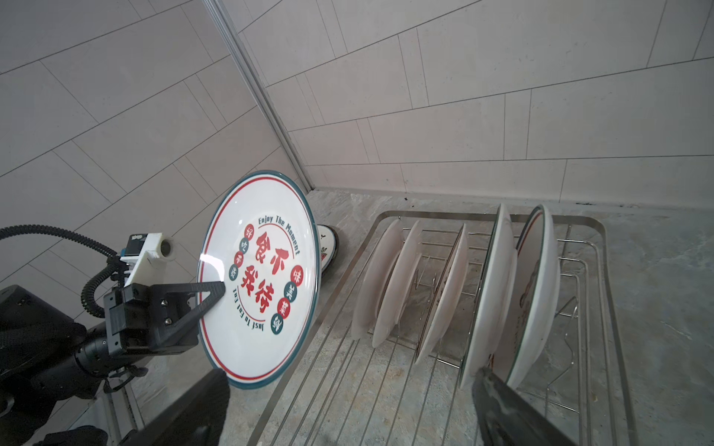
gripper to the plate located at (259, 253): go left or go right?
Answer: left
How far should I advance the hand so its fingertips are level with the plate located at (259, 253), in m?
Answer: about 0.173m
